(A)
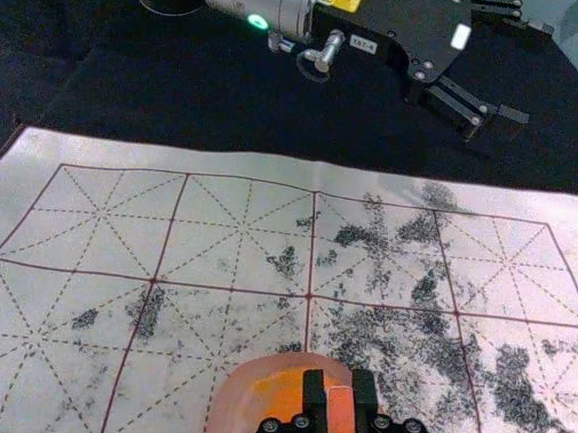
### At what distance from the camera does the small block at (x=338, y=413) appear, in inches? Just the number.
5.9

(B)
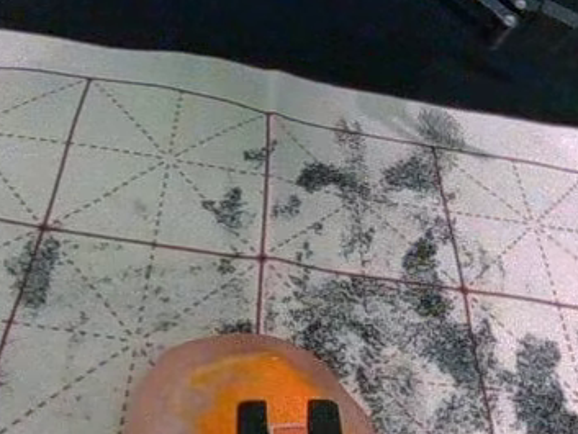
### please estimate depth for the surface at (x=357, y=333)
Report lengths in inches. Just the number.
11.2

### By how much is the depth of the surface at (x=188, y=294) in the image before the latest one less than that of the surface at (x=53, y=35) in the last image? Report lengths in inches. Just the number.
3.2

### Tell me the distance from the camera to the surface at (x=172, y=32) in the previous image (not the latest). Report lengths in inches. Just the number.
21.0

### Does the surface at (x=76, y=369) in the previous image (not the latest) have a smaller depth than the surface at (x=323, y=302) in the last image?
Yep

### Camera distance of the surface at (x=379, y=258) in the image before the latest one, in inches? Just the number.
12.5

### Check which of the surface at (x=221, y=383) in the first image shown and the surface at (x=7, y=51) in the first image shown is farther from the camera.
surface at (x=7, y=51) in the first image shown

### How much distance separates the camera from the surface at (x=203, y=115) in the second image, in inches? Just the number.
13.7

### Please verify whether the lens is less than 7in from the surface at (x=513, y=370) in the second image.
Nope

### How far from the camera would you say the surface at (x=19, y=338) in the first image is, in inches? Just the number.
9.9

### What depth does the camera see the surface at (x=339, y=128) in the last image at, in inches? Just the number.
14.5

